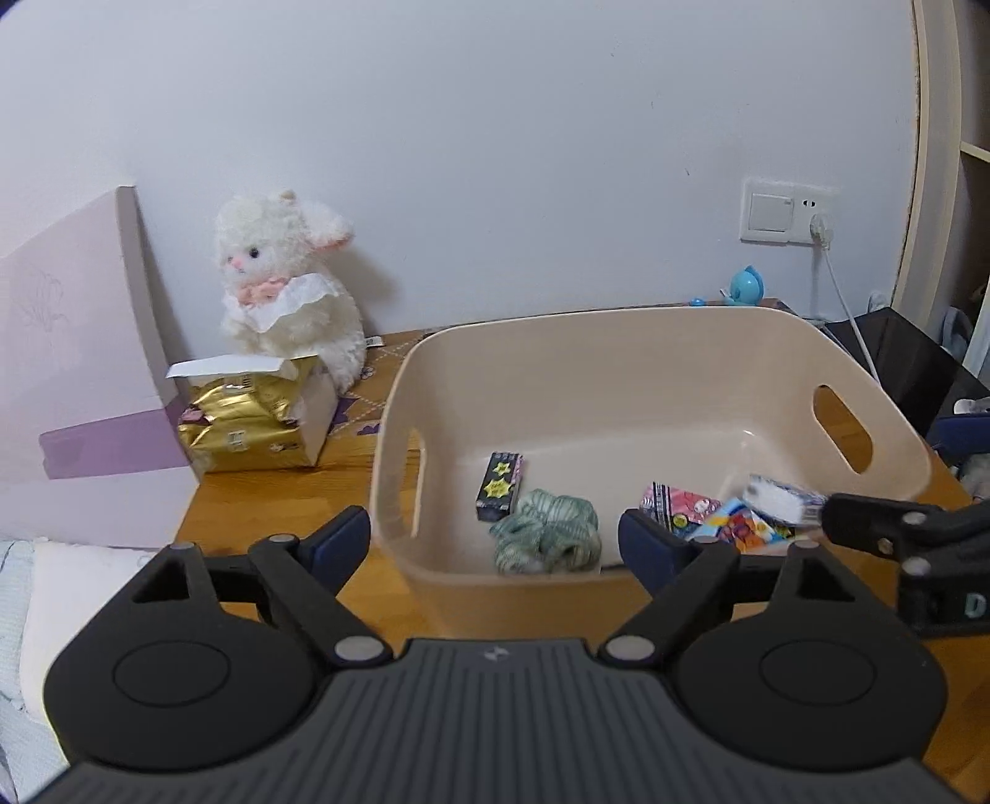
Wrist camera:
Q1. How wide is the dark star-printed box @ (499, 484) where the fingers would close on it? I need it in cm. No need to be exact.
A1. 3 centimeters

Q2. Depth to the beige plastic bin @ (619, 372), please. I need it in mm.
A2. 338 millimeters

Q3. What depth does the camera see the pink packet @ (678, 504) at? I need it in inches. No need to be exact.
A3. 11 inches

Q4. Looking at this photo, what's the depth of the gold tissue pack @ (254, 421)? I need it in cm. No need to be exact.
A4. 37 centimeters

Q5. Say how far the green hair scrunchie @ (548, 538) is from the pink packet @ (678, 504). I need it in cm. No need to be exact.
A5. 9 centimeters

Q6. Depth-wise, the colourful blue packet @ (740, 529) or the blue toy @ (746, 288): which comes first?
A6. The colourful blue packet

